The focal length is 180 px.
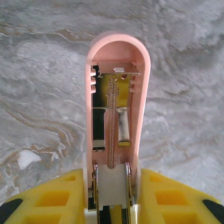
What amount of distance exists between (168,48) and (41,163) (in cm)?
22.7

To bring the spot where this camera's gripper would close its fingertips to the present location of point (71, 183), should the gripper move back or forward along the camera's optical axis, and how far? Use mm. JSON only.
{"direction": "back", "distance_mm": 18}

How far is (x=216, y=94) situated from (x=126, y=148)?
0.249 meters

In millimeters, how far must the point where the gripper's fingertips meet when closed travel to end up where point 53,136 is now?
124

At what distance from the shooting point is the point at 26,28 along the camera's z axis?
213mm

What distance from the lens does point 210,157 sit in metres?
0.250

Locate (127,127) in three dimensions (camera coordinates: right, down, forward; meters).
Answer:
(0.006, 0.006, 0.076)

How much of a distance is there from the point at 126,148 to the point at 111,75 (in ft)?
0.110

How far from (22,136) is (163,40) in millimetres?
226

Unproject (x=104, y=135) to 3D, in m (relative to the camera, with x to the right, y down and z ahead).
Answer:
(-0.003, 0.010, 0.076)

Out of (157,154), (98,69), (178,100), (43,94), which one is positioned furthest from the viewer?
(178,100)

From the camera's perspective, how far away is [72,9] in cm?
23.5

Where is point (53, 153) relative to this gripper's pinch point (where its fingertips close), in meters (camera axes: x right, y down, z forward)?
(-0.062, 0.010, 0.102)

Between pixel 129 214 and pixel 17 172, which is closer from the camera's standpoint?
pixel 129 214

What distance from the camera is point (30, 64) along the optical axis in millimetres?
206

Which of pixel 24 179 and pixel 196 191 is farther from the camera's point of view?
pixel 24 179

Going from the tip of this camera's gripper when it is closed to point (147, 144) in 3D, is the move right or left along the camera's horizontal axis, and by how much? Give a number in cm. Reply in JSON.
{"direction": "right", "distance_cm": 4.4}

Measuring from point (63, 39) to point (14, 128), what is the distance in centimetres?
12.0

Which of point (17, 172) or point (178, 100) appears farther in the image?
point (178, 100)

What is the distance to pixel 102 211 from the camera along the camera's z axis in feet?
0.274

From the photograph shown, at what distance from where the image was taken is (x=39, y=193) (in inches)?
2.65

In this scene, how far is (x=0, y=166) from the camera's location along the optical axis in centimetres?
17.9

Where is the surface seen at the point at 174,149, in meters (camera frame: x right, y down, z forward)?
(0.081, 0.049, 0.237)

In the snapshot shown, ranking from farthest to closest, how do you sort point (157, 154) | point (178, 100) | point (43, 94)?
point (178, 100), point (157, 154), point (43, 94)

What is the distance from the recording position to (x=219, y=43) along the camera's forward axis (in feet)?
0.978

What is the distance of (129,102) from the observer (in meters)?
0.072

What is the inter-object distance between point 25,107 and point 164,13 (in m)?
0.240
